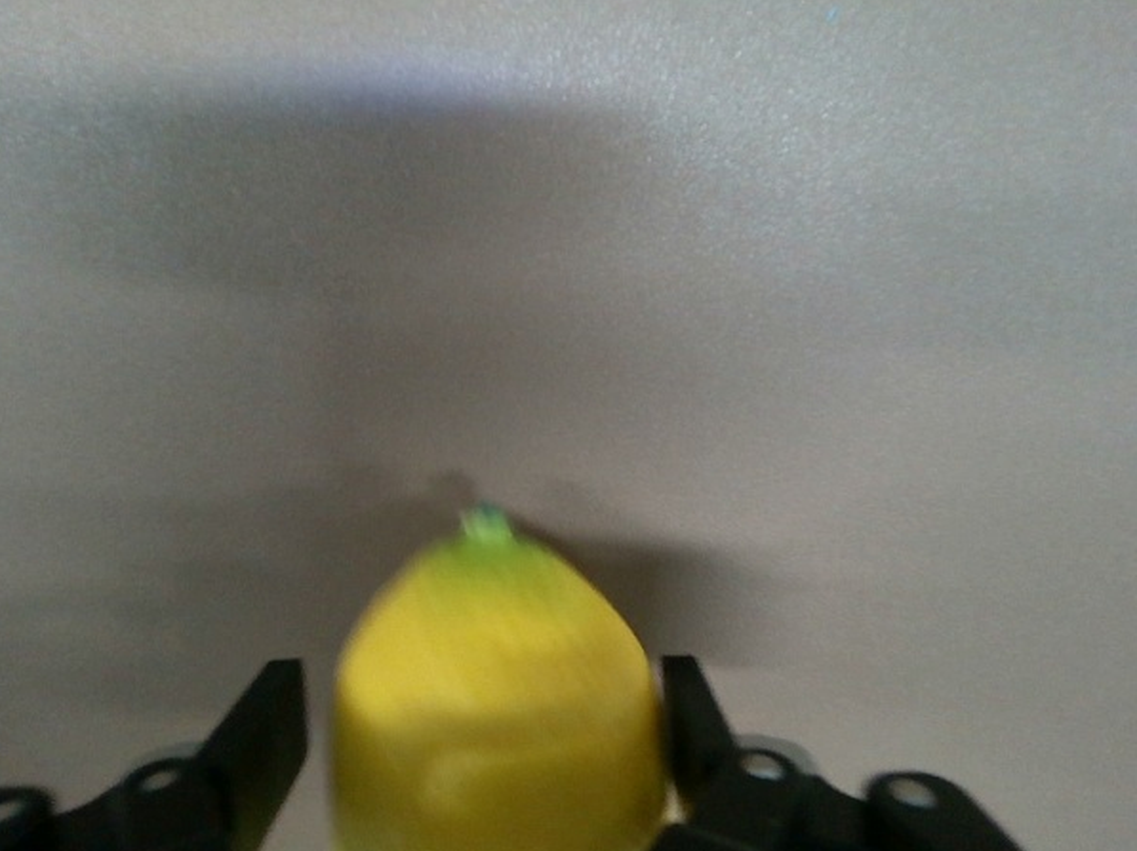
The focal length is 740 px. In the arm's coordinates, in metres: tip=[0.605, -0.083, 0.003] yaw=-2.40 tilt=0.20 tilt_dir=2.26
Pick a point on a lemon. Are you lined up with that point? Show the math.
Lemon: pixel (490, 703)
Going straight down, the gripper lands at: (483, 678)
Error right in the picture ≈ 0.005 m
Error up in the picture ≈ 0.026 m (measured parallel to the ground, though from here the point appears below the landing spot)
Picture right, in the arm's axes = (cos(yaw), sin(yaw)) = (cos(-2.40), sin(-2.40)) = (-0.737, -0.675)
Picture up, in the arm's axes = (-sin(yaw), cos(yaw)) = (0.675, -0.737)
Move = error right × picture right + error up × picture up = 0.005 × (-0.737, -0.675) + 0.026 × (0.675, -0.737) = (0.014, -0.023) m
New position = tip + move = (0.605, -0.083) + (0.014, -0.023) = (0.619, -0.106) m
Distance to move = √(0.014² + (-0.023)²) = 0.027 m
Lined up (within 0.02 m)? 0.027 ≥ 0.02, so no
